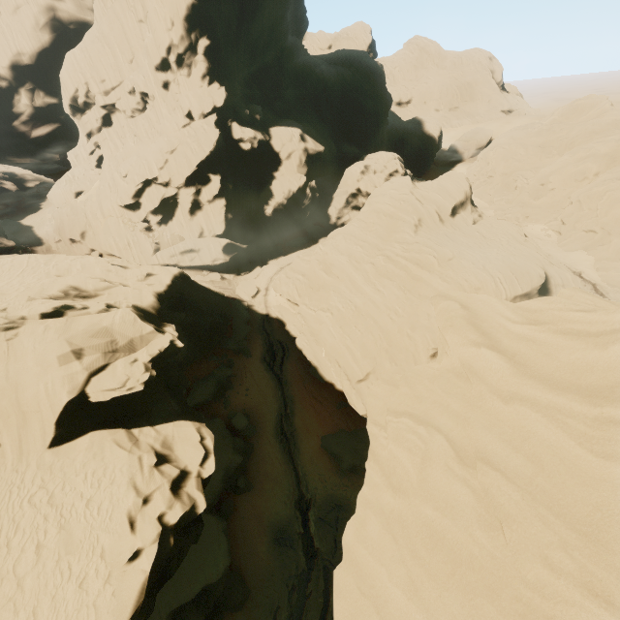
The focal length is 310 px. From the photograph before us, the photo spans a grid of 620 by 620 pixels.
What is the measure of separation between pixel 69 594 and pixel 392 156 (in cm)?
6349

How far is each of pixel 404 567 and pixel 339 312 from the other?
2402 cm

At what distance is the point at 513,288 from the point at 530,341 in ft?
80.5

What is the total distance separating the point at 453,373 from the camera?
969cm

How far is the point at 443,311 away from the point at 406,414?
364cm

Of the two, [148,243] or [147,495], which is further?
[148,243]

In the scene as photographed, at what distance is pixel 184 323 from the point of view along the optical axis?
2858 cm

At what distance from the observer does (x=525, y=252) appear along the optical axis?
32.2 meters

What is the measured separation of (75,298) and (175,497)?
56.0ft

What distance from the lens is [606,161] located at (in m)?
42.4

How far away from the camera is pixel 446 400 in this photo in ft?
30.6

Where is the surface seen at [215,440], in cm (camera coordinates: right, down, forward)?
(-891, 1229, 2925)

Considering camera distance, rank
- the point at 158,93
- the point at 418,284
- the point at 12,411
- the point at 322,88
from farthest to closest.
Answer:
the point at 322,88 → the point at 158,93 → the point at 418,284 → the point at 12,411

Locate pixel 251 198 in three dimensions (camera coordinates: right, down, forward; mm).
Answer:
(-9636, -18397, 50969)

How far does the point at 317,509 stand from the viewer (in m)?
27.1

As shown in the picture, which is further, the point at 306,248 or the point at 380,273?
the point at 306,248

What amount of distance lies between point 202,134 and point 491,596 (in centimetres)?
5413

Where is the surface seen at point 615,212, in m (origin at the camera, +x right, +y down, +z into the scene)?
(36.57, -11.65, 37.09)

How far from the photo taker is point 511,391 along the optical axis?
7.92m

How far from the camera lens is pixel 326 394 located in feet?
108

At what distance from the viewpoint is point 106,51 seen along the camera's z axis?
172ft

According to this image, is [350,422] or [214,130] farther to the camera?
[214,130]

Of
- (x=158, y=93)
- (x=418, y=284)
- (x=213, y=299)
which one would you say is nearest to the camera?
(x=418, y=284)
